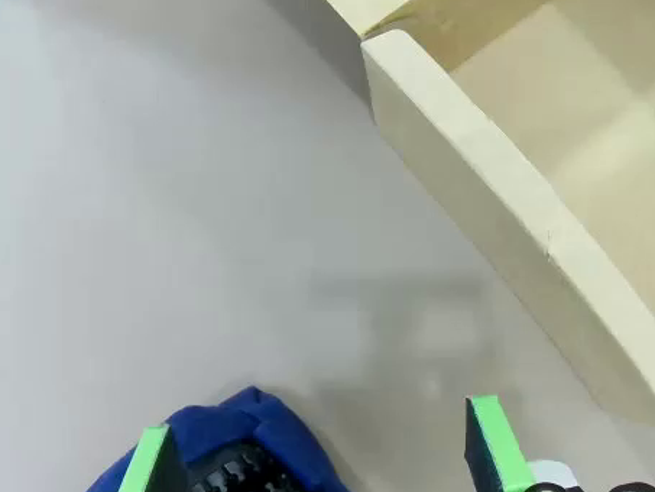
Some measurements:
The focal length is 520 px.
Determine whether point x=466, y=278 is positioned farther from the camera than point x=576, y=238.
1) Yes
2) No

1

Say whether point x=336, y=452 is located less than 300 millimeters from the camera that shot this.
1) Yes
2) No

1

Point x=395, y=60 to point x=350, y=346, how far?
1) 133 millimeters
2) 44 millimeters
3) 64 millimeters
4) 92 millimeters

1

Guess how far point x=395, y=60 is from the lens.
1) 263 millimeters
2) 175 millimeters

2

How far away from the viewer does point x=408, y=374 sit?
1) 151 millimeters
2) 239 millimeters
3) 95 millimeters
4) 381 millimeters

2

Where along the depth axis is point x=396, y=167, counting from the camera?
1) 117 millimeters
2) 256 millimeters

2

